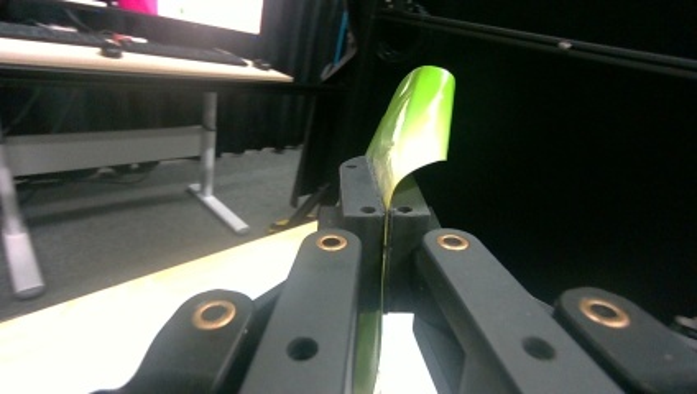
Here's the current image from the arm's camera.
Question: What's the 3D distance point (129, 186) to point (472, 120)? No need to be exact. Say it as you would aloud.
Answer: one hundred seventy-three centimetres

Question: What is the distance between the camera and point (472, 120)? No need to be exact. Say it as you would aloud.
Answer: one hundred six centimetres

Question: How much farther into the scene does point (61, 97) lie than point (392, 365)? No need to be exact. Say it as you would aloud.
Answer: one hundred fifteen centimetres

